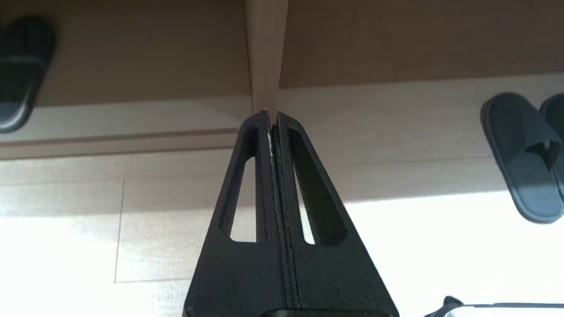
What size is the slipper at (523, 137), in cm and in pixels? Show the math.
Actual size ~ 26.2 cm
Edges: (504, 93), (557, 218)
Size in pixels = sqrt((557 - 504)**2 + (218 - 93)**2) = 136 px
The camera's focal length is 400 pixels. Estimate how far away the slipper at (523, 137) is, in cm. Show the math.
Depth = focal length * actual size / size in pixels = 400 * 26.2 / 136 = 77.1 cm
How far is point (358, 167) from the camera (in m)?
0.771
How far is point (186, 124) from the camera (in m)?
0.741
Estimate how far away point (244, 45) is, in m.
0.821
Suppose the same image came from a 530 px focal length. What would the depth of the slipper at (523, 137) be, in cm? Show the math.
Depth = focal length * actual size / size in pixels = 530 * 26.2 / 136 = 102.1 cm
